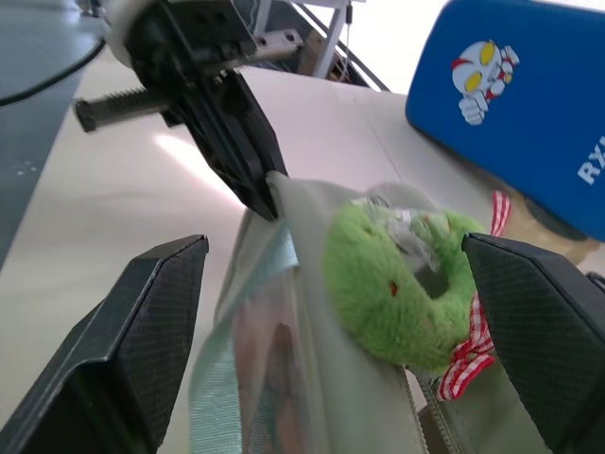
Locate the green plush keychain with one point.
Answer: <397, 284>
